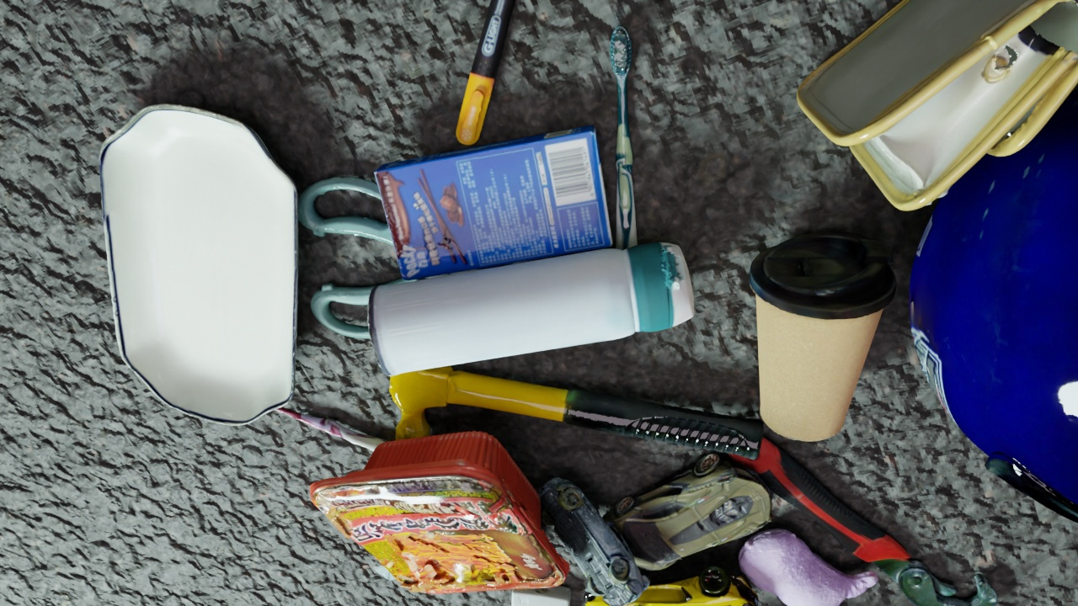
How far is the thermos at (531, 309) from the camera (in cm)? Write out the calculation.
Edges: (370, 332), (691, 280)
Physical span across the view ≈ 23.2 cm
Span in pixels = sqrt((691 - 370)^2 + (332 - 280)^2) = 325 px
Focal length ≈ 770 px
Distance from the camera = focal length * physical span / span in pixels = 770 * 23.2 / 325 = 55.0 cm
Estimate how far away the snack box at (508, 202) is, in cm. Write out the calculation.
Edges: (387, 221), (604, 185)
Physical span across the view ≈ 15.8 cm
Span in pixels = sqrt((604 - 387)^2 + (221 - 185)^2) = 220 px
Distance from the camera = focal length * physical span / span in pixels = 770 * 15.8 / 220 = 55.3 cm
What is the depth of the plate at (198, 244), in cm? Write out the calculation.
Edges: (194, 109), (208, 420)
Physical span across the view ≈ 24.8 cm
Span in pixels = sqrt((208 - 194)^2 + (420 - 109)^2) = 311 px
Distance from the camera = focal length * physical span / span in pixels = 770 * 24.8 / 311 = 61.4 cm
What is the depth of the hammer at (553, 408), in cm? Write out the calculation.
Edges: (393, 400), (760, 424)
Physical span across the view ≈ 29.5 cm
Span in pixels = sqrt((760 - 393)^2 + (424 - 400)^2) = 368 px
Distance from the camera = focal length * physical span / span in pixels = 770 * 29.5 / 368 = 61.7 cm
